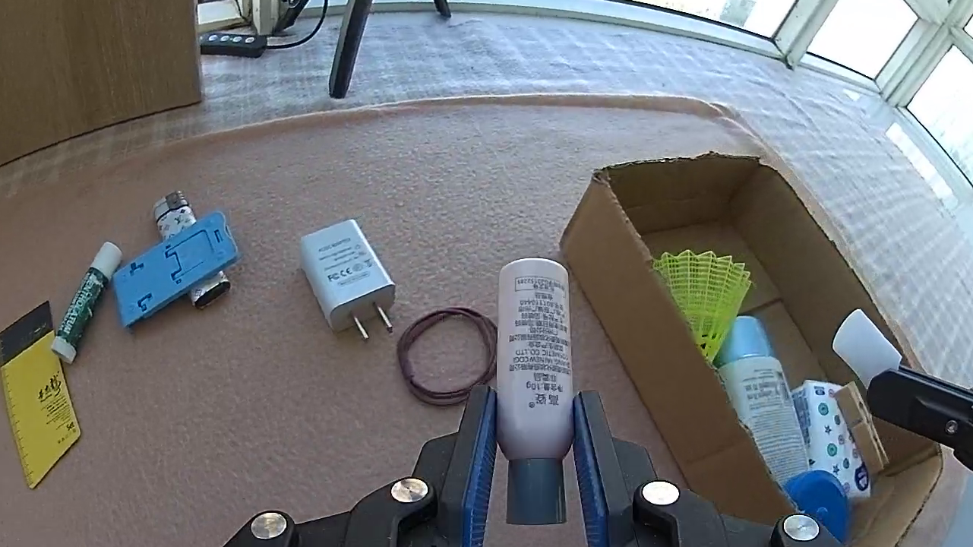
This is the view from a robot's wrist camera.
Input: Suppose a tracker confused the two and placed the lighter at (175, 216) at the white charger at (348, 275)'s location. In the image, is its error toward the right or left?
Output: Right
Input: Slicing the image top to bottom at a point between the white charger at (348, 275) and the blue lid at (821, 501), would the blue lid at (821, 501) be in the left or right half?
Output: Right
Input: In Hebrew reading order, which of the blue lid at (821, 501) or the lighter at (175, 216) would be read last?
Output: The lighter
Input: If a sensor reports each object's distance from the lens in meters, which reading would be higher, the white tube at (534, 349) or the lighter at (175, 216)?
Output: The lighter
